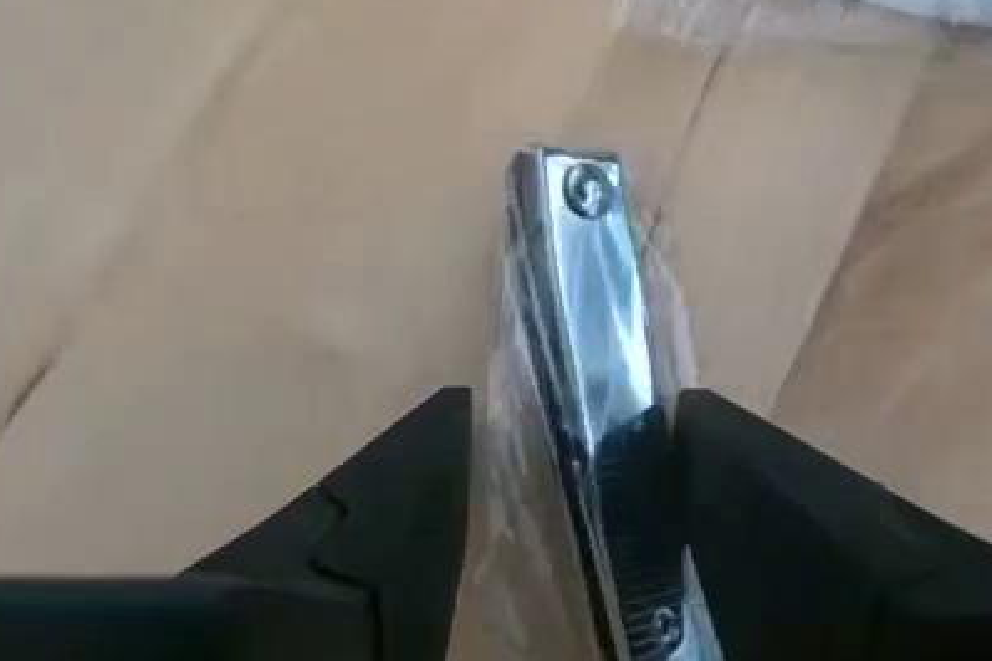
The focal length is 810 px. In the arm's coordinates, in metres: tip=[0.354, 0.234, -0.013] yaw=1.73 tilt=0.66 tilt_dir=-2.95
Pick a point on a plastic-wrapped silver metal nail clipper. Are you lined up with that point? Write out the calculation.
Plastic-wrapped silver metal nail clipper: at (595, 366)
Going straight down, the gripper lands at: (592, 418)
Offset right in the picture ≈ 0.000 m
Offset up in the picture ≈ 0.005 m
Picture right, in the arm's axes = (cos(yaw), sin(yaw)) = (cos(1.73), sin(1.73)) = (-0.159, 0.987)
Picture up, in the arm's axes = (-sin(yaw), cos(yaw)) = (-0.987, -0.159)
Move = offset right × picture right + offset up × picture up = 0.000 × (-0.159, 0.987) + 0.005 × (-0.987, -0.159) = (-0.005, -0.001) m
Target = tip + move = (0.354, 0.234) + (-0.005, -0.001) = (0.349, 0.233) m
Distance to move = √((-0.005)² + (-0.001)²) = 0.005 m
Lined up (within 0.02 m)? 0.005 < 0.02, so yes
